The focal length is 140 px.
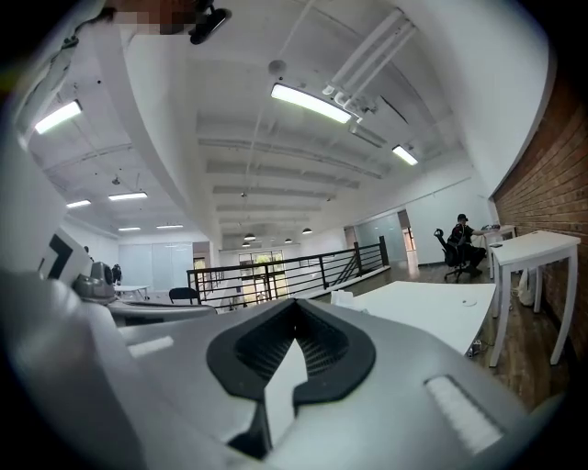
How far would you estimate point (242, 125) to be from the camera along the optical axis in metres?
2.082

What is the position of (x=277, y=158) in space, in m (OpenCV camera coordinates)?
(-0.493, -1.881, 3.297)

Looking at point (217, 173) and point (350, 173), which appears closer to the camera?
point (217, 173)

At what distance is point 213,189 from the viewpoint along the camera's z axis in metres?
4.114

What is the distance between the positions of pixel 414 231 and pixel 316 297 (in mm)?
3601

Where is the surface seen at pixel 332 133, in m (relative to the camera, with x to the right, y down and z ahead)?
(0.754, -2.115, 2.577)

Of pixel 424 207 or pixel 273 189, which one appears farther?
pixel 273 189

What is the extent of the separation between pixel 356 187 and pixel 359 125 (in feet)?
12.259

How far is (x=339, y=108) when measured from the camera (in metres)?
1.469

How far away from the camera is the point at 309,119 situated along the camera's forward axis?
2.181 metres

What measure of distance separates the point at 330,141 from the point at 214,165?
116.21 inches

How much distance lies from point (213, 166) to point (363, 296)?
407.6 cm

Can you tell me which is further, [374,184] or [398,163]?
[374,184]

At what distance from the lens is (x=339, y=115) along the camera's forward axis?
1.568 m

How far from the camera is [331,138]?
2707 mm

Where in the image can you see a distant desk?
[536,246]

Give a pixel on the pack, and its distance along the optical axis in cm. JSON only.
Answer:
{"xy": [342, 297], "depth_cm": 45.8}

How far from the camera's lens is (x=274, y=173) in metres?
3.803

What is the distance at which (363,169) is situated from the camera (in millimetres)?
3797
